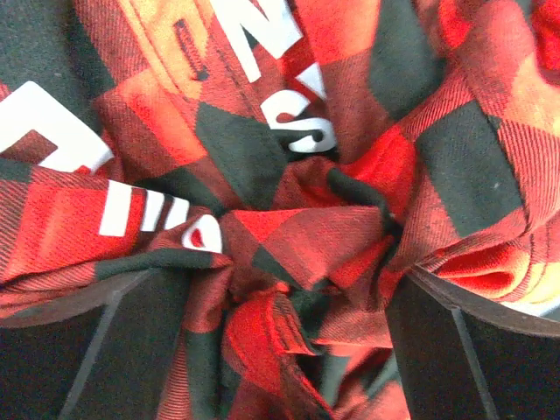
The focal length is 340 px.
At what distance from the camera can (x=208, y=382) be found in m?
0.136

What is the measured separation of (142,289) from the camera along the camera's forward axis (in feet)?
0.326

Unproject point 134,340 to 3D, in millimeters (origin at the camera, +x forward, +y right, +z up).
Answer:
(95, -42, -36)

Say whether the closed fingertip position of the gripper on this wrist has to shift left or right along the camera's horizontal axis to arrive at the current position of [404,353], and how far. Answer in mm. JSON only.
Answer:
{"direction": "right", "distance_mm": 41}

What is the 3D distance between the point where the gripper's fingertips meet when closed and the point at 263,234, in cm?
3.2

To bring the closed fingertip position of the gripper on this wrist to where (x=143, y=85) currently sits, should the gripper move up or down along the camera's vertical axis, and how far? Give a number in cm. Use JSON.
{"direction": "up", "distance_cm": 5.5}

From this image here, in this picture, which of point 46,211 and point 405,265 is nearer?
point 46,211

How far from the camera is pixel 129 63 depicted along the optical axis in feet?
0.309

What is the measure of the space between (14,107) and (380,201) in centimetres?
10.4

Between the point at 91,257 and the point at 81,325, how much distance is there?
27 mm

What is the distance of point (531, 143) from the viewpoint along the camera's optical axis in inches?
3.55

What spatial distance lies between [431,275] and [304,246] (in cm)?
4.2

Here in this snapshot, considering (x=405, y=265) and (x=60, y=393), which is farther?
(x=405, y=265)

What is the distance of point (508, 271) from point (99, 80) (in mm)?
139

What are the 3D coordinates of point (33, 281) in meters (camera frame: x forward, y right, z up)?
(0.086, -0.064, -0.017)

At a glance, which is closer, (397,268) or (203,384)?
(397,268)

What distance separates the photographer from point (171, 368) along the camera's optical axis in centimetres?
12.5

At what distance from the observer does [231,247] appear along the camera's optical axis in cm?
12.4

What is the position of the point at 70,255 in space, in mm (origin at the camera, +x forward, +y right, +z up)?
(88, -56, -11)

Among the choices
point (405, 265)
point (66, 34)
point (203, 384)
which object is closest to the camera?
point (66, 34)

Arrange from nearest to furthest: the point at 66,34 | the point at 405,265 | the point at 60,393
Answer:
the point at 60,393
the point at 66,34
the point at 405,265

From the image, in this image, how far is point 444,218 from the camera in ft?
0.327

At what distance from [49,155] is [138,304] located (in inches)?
1.80

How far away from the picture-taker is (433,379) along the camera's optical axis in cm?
9.3

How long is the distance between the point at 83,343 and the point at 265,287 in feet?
0.218

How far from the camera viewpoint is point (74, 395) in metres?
0.070

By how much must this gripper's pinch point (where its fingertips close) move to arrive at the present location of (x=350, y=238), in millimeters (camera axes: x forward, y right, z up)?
(-32, 23, 10)
